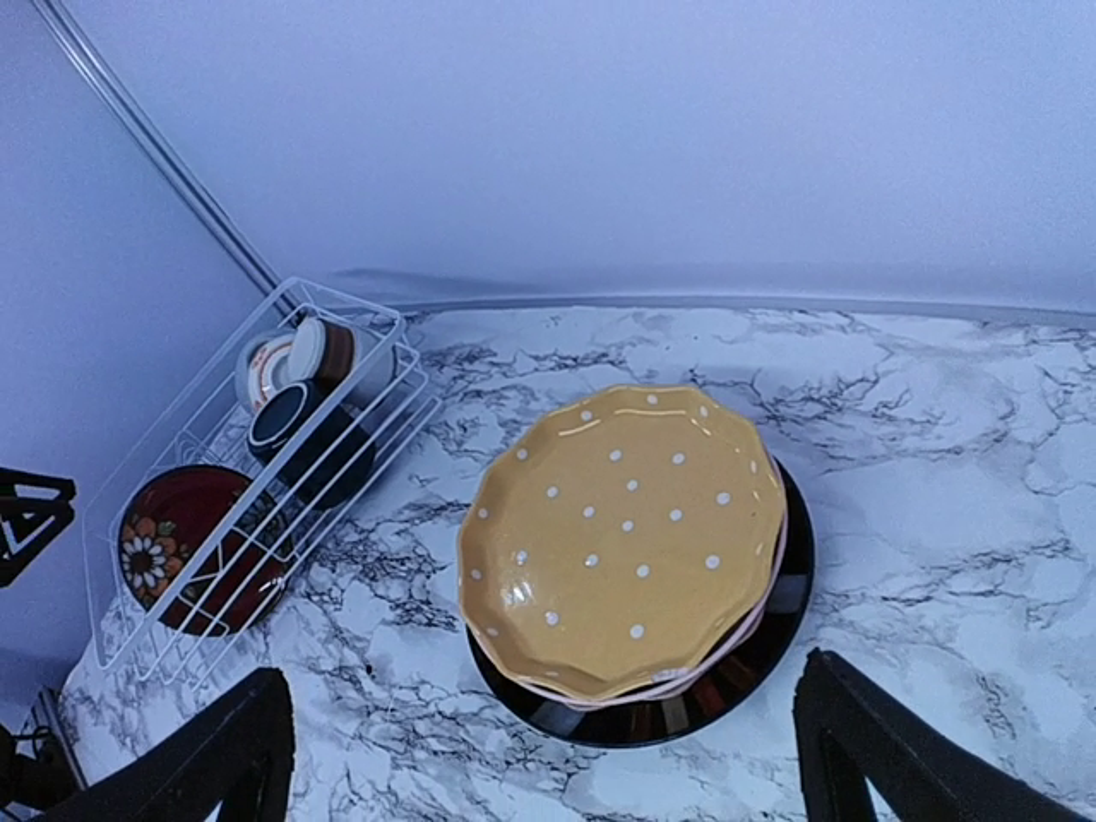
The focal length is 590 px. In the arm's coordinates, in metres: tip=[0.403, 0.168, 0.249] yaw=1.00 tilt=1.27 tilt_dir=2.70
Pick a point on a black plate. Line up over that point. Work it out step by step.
Black plate: pixel (641, 723)
Spot straight below the gripper: (728, 799)
Error right in the image ≈ -0.037 m
Error up in the image ≈ 0.047 m
Image right, in the arm's axes = (cos(yaw), sin(yaw)) = (cos(1.00), sin(1.00)) = (0.540, 0.841)
Image up, in the arm's axes = (-sin(yaw), cos(yaw)) = (-0.841, 0.540)
Move = error right × image right + error up × image up = -0.037 × (0.540, 0.841) + 0.047 × (-0.841, 0.540) = (-0.060, -0.006) m
New position = tip + move = (0.403, 0.168) + (-0.060, -0.006) = (0.343, 0.162) m
Distance to move = √((-0.060)² + (-0.006)²) = 0.060 m
Lined up already (within 0.02 m)? 0.060 ≥ 0.02, so no
